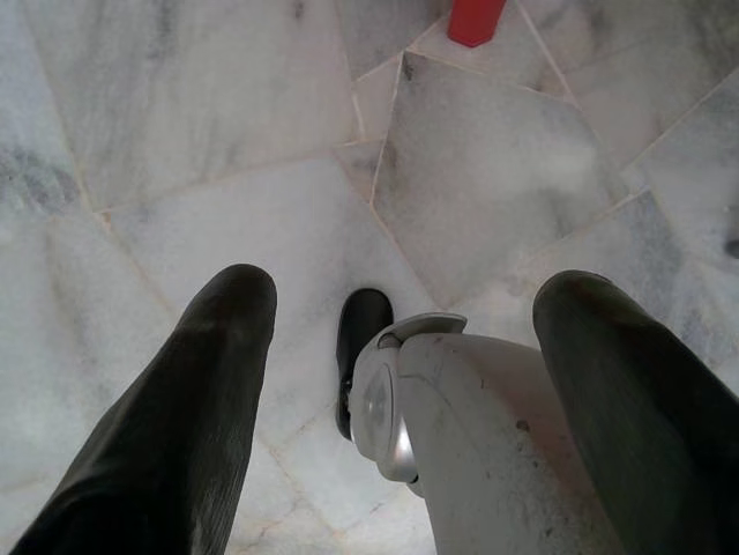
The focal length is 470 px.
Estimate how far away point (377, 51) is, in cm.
61.7
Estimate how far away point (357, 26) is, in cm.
61.4
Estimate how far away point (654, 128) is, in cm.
65.0
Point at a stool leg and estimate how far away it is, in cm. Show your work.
Position in the image: (476, 17)
Edge pixels: (448, 24), (498, 24)
Size in the image = 498 - 448 = 50 px
Physical size ≈ 6.2 cm
Depth = focal length * physical size / size in the image = 470 * 6.2 / 50 = 58.3 cm
